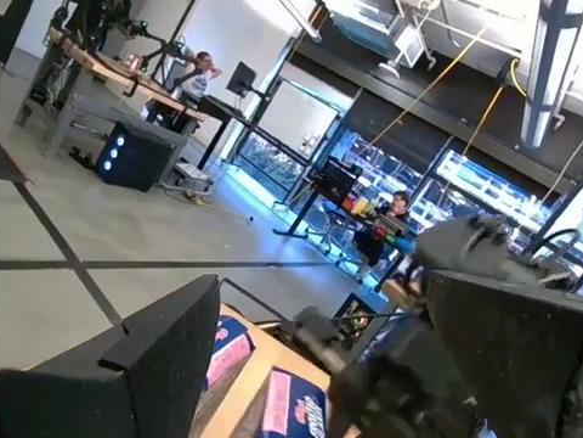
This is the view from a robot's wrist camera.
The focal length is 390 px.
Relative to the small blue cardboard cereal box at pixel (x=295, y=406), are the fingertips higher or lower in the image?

higher

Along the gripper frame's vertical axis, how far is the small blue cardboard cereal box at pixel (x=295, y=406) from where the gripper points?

0.123 m down

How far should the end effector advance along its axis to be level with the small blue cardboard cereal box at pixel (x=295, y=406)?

0.081 m

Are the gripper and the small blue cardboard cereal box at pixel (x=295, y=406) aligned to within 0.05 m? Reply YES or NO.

NO

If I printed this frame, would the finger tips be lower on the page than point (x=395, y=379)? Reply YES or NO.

NO

